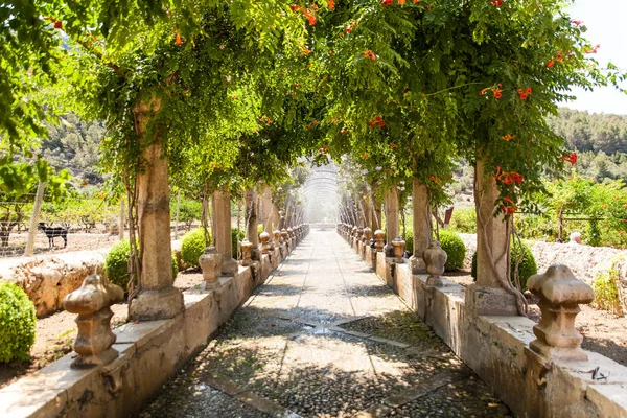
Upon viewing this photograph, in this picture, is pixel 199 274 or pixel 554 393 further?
pixel 199 274

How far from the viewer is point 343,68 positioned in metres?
3.44

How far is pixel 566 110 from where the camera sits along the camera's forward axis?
236 ft

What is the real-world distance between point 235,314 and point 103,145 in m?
3.98

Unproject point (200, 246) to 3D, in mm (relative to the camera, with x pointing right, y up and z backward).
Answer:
(-3126, -1023, -11711)

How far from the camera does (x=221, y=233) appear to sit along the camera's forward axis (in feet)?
26.8

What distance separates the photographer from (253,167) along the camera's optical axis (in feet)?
28.0

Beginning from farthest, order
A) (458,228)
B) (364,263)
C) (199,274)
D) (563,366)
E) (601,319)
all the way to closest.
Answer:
(458,228), (364,263), (199,274), (601,319), (563,366)

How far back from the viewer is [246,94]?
545 centimetres

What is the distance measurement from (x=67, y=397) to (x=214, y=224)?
561 cm

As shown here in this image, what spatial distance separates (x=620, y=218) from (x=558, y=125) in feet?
178

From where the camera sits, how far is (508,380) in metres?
3.43

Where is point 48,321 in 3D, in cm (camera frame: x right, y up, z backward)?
(-400, -170, -641)

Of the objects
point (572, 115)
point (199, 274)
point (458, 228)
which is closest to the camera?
point (199, 274)

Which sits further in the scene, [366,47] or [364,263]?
[364,263]

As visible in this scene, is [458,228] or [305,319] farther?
[458,228]

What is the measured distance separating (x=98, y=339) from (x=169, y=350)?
135cm

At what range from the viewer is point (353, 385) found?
13.2 feet

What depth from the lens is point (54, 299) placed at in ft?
22.6

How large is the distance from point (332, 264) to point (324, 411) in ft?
38.9

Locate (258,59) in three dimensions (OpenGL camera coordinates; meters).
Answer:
(-0.50, 1.37, -3.88)

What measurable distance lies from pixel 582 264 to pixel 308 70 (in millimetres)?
5687

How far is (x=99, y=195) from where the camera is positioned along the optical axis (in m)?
5.73
